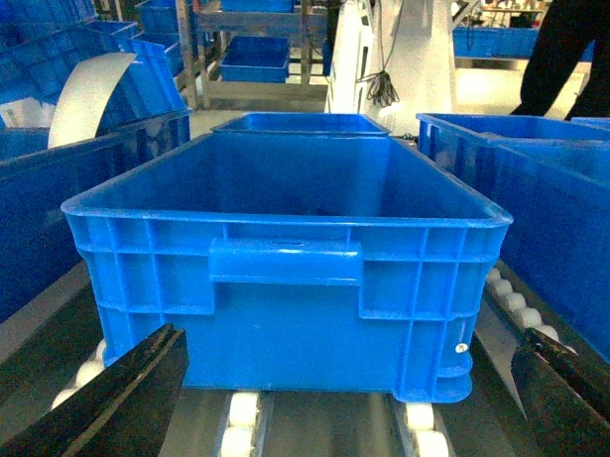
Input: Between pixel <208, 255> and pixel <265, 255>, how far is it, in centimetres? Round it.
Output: about 4 centimetres
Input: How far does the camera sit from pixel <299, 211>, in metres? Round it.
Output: about 0.72 metres
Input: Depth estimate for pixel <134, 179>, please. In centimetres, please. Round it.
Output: about 39 centimetres
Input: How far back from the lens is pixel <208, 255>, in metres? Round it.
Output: about 0.27 metres
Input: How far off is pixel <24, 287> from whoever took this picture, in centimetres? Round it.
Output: about 45 centimetres
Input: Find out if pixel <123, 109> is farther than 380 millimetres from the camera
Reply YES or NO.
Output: YES
